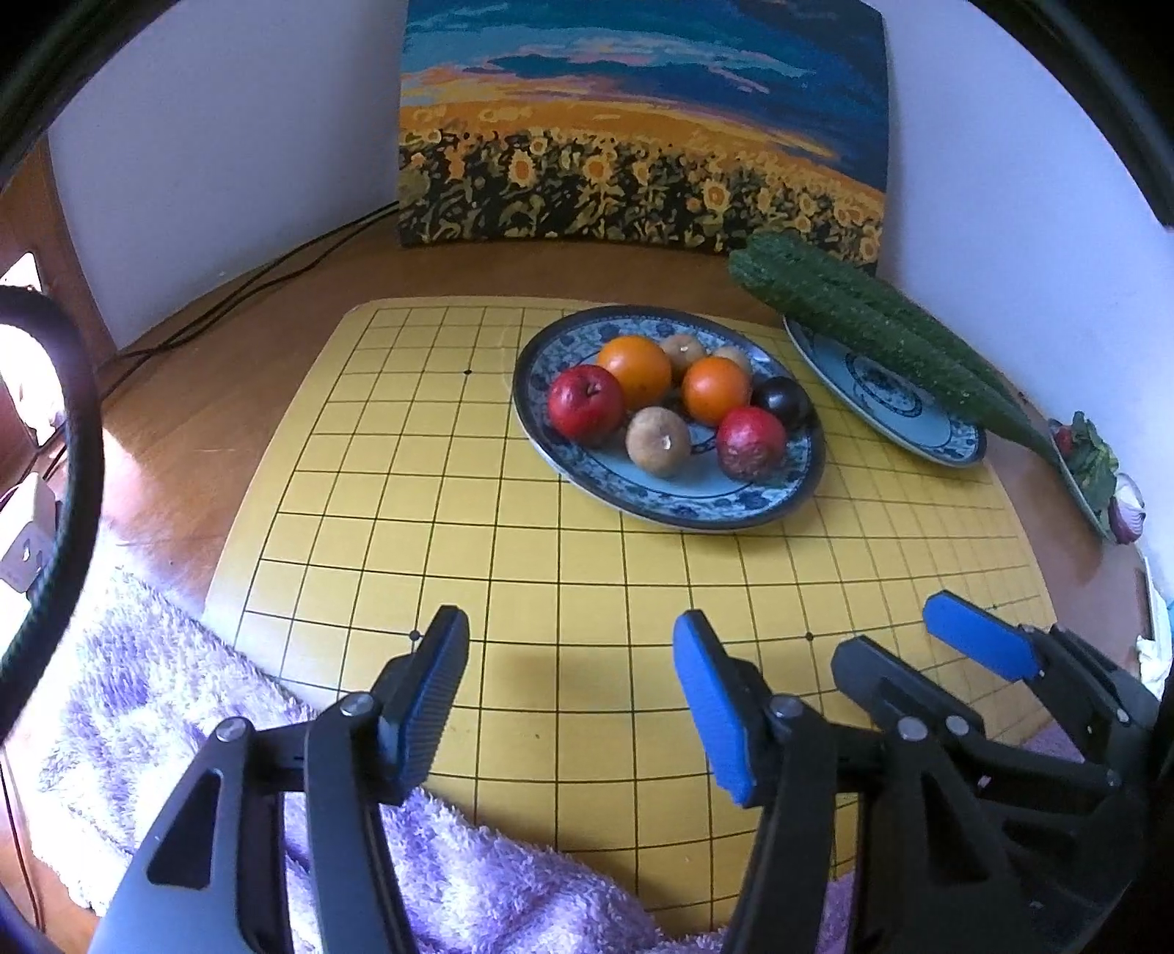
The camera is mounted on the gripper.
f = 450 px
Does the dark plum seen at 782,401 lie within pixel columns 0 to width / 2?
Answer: No
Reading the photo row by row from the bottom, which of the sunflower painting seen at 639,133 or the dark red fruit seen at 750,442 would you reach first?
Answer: The dark red fruit
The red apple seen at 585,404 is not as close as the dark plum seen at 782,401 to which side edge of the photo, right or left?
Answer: Right
